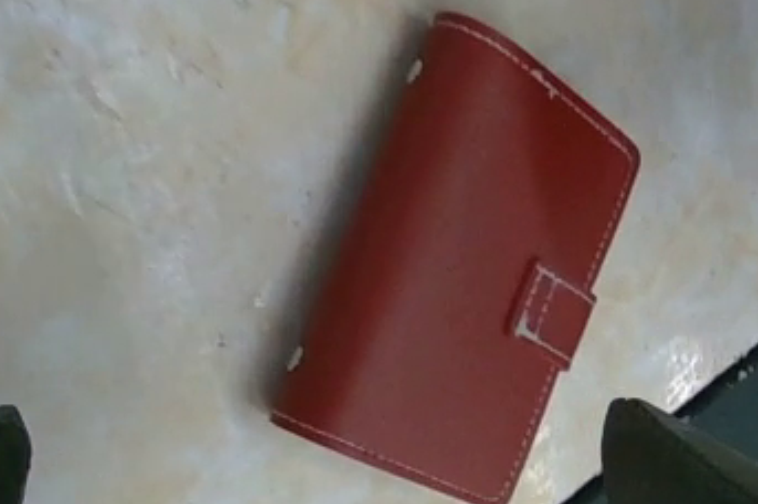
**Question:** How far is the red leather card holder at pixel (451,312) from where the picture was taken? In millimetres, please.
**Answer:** 225 mm

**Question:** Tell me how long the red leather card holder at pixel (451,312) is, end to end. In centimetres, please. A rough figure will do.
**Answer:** 10 cm

